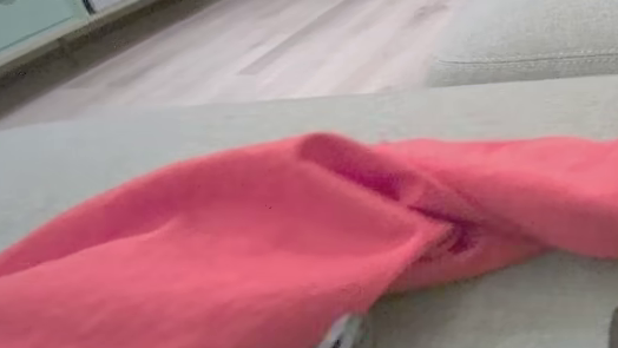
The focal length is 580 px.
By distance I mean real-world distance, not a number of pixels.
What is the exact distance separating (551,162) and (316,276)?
0.082 m

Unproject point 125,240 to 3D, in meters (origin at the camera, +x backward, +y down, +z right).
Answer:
(-0.193, 0.021, -0.053)

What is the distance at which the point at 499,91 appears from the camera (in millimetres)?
349

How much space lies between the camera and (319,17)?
230.5cm

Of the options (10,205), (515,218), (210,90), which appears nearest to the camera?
(515,218)

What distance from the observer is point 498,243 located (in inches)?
7.38

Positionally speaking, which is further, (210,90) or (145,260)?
(210,90)

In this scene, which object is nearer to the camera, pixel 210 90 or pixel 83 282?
pixel 83 282

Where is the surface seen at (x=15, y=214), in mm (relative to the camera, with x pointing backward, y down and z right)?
(-383, 26, -159)

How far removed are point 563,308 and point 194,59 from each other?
213.8 cm

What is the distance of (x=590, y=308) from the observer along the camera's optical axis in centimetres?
16.4

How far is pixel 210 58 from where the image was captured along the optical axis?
2175 mm

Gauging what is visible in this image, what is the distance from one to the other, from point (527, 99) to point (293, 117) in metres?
0.152

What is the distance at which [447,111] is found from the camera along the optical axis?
33.8 centimetres

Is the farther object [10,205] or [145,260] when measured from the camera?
[10,205]

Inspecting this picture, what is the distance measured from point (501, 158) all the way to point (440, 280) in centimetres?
4.5

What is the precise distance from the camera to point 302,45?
6.646ft

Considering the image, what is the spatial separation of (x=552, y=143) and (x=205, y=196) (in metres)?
0.111

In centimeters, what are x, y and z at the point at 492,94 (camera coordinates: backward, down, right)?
(-34.8, -4.9, 10.8)

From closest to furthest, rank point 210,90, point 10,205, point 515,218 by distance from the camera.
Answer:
1. point 515,218
2. point 10,205
3. point 210,90

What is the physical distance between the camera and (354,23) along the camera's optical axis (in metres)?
2.102

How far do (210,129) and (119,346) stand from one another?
0.267 m

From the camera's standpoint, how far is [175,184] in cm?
19.7
